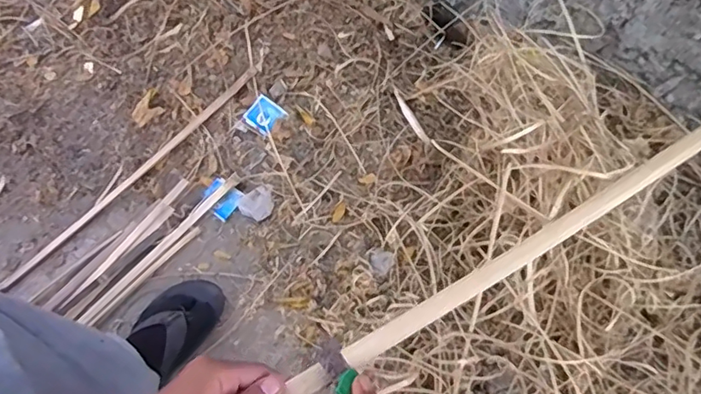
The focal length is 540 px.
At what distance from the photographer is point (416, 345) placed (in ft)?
2.743

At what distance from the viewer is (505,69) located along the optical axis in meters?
0.877

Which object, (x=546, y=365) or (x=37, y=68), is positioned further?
(x=37, y=68)

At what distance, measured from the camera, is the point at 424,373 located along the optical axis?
2.695 ft

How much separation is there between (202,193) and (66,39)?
0.411 metres

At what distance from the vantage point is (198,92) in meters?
1.008

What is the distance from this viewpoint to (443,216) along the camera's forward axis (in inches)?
35.36

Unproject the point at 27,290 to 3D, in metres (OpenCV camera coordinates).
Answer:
(-0.512, 0.148, 0.864)

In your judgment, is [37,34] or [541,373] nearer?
[541,373]

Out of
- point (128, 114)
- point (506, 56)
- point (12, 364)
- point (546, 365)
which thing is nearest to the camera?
point (12, 364)

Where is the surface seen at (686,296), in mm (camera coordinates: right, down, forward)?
(516, 152, 836)

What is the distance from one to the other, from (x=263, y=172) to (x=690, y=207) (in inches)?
28.41

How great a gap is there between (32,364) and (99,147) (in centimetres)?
56.9

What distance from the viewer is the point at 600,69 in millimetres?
1008

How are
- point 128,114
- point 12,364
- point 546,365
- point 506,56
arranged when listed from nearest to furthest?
point 12,364, point 546,365, point 506,56, point 128,114

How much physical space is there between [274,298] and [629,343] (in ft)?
1.781

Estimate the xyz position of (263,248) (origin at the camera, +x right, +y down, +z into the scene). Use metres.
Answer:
(-0.148, 0.087, 0.920)

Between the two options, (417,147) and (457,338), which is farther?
(417,147)

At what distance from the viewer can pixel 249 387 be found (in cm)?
38.3

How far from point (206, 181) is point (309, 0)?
409 millimetres

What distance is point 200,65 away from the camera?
1019mm

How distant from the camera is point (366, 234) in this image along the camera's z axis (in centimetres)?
91.2

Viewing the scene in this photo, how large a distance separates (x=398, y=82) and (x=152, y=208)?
0.491 metres
